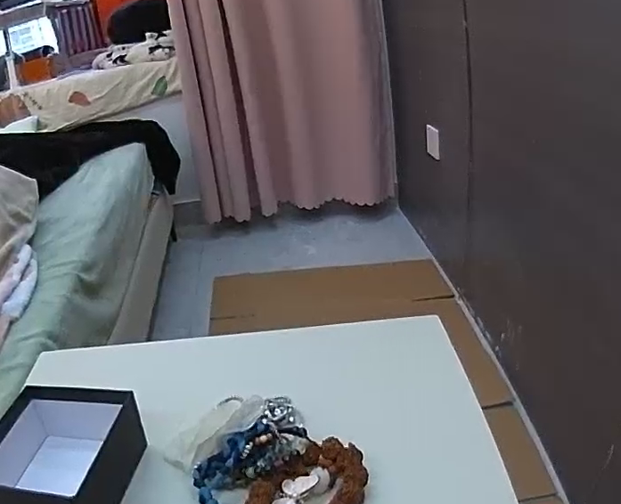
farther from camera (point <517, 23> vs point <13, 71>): point <13, 71>
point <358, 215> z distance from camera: 207.5 cm
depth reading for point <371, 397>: 47.1 cm
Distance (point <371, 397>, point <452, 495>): 12.8 cm
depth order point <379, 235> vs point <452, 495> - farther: point <379, 235>
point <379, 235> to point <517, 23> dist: 104.0 cm
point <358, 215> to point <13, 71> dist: 141.6 cm
